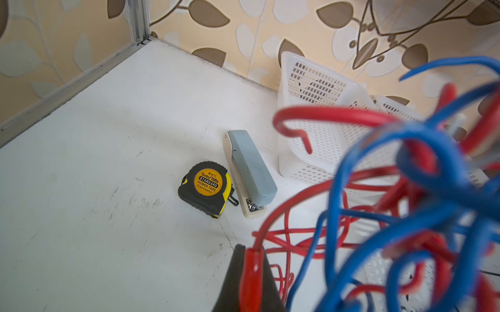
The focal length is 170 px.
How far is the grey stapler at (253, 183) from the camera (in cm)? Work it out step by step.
True size ~ 14.2 cm
Edges: (236, 130), (264, 213)
Size in pixels = sqrt((264 - 236)**2 + (213 - 130)**2) = 88 px
Distance from the camera = focal length * true size / size in pixels = 170 * 14.2 / 88 = 27.4 cm
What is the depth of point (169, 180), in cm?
27.6
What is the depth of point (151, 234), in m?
0.228
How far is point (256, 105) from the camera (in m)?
0.463
